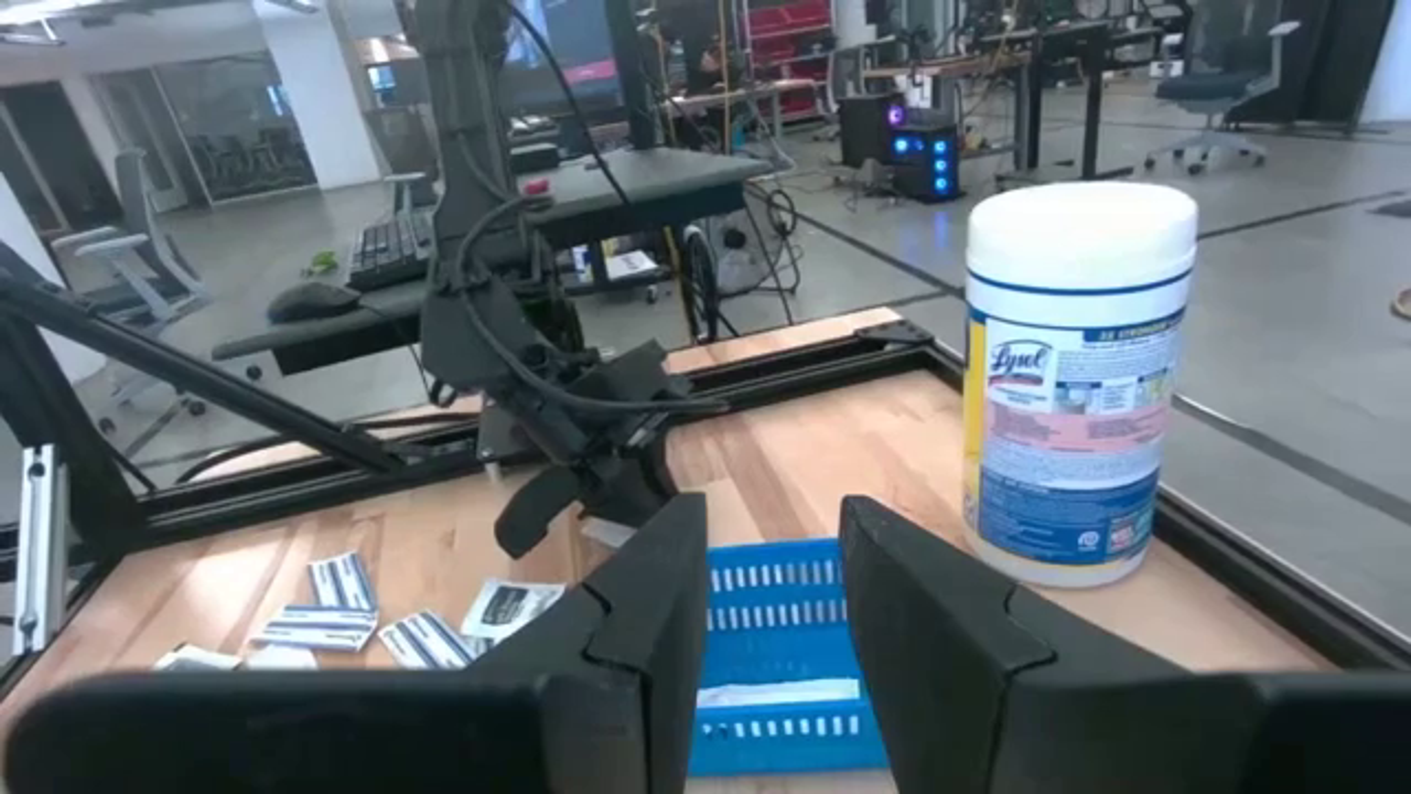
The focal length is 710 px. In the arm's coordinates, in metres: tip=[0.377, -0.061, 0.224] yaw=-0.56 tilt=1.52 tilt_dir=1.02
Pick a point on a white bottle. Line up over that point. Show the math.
White bottle: at (1079, 380)
Going straight down, the gripper lands: below the picture
Gap right in the picture ≈ 0.165 m
Gap up in the picture ≈ 0.237 m
Picture right, in the arm's axes = (cos(yaw), sin(yaw)) = (cos(-0.56), sin(-0.56)) = (0.847, -0.531)
Picture up, in the arm's axes = (-sin(yaw), cos(yaw)) = (0.531, 0.847)
Move = gap right * picture right + gap up * picture up = 0.165 * (0.847, -0.531) + 0.237 * (0.531, 0.847) = (0.266, 0.113) m
Target = tip + move = (0.377, -0.061) + (0.266, 0.113) = (0.643, 0.052) m
Length of the move = sqrt(0.266^2 + 0.113^2) = 0.289 m
Lined up before moving (within 0.02 m)? 0.289 >= 0.02, so no
